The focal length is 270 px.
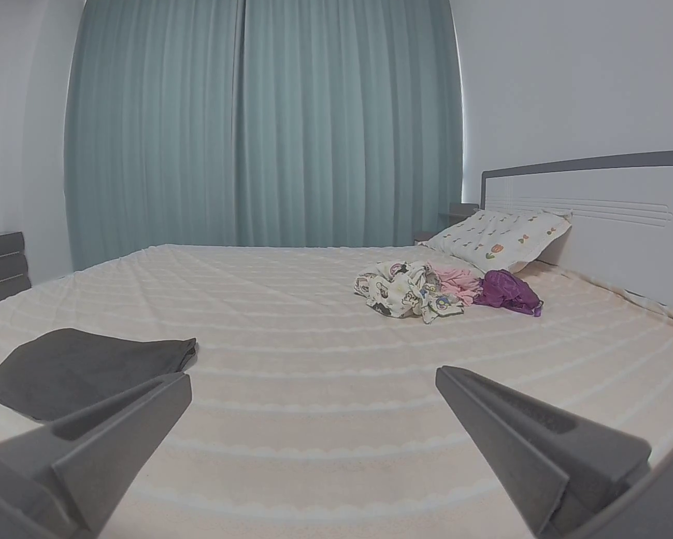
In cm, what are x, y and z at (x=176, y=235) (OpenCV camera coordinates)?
(-120.7, -24.2, 181.3)

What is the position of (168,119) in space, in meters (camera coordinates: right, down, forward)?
(-1.234, -1.097, 1.568)

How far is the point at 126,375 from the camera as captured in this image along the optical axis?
0.330 m

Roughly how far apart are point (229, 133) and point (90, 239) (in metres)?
1.582

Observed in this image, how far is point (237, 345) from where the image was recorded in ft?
1.613

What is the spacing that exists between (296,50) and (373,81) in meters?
0.591

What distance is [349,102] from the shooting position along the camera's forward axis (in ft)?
5.336

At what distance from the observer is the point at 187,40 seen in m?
1.395

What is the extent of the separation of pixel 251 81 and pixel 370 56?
86.5cm

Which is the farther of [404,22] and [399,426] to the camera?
[404,22]

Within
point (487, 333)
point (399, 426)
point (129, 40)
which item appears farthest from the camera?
point (129, 40)

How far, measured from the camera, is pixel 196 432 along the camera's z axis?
11.12 inches

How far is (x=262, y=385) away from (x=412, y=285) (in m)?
0.404

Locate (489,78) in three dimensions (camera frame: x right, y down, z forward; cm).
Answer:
(96.0, -110.5, 127.2)

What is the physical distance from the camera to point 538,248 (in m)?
0.890

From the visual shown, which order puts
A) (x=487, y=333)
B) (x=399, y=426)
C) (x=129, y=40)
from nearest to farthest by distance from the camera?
(x=399, y=426)
(x=487, y=333)
(x=129, y=40)

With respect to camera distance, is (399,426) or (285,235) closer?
(399,426)

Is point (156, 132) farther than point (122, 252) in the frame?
No

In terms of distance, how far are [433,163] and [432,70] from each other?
0.694 m

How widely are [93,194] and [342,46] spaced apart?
232.8 centimetres

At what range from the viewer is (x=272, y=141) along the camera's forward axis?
1669 millimetres

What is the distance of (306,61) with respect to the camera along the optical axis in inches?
60.30

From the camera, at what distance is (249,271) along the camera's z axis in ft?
3.315
